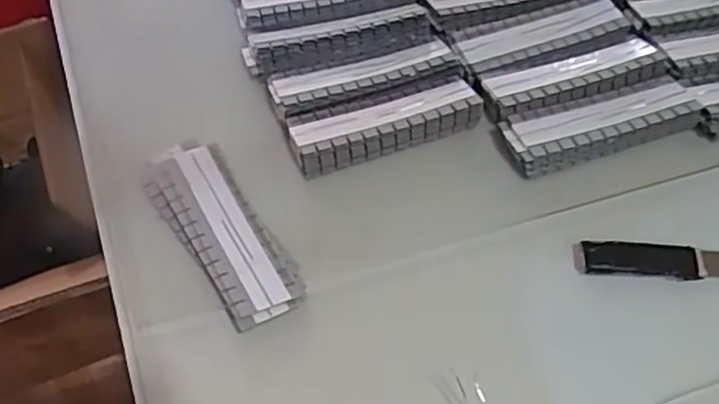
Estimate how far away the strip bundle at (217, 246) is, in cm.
43.6
